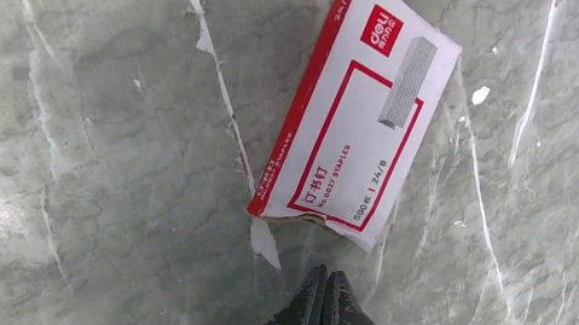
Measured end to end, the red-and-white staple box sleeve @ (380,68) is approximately 6.2 centimetres.
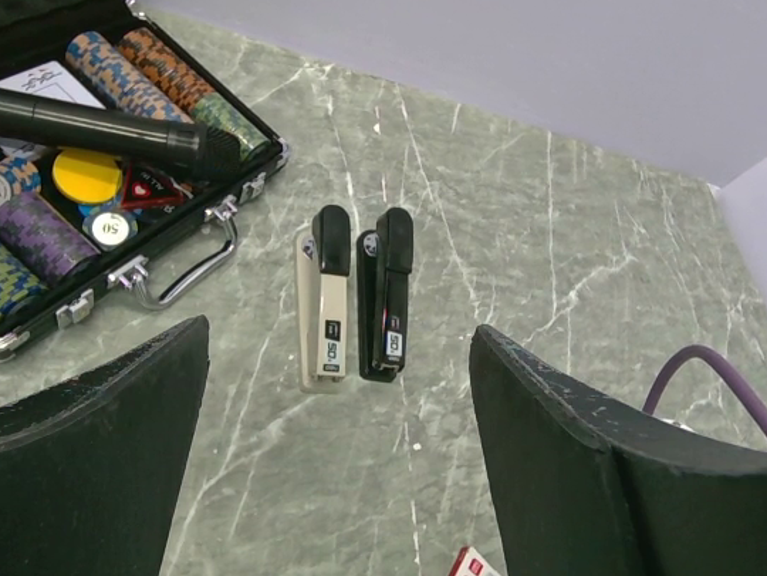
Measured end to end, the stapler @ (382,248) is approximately 14.8 centimetres.
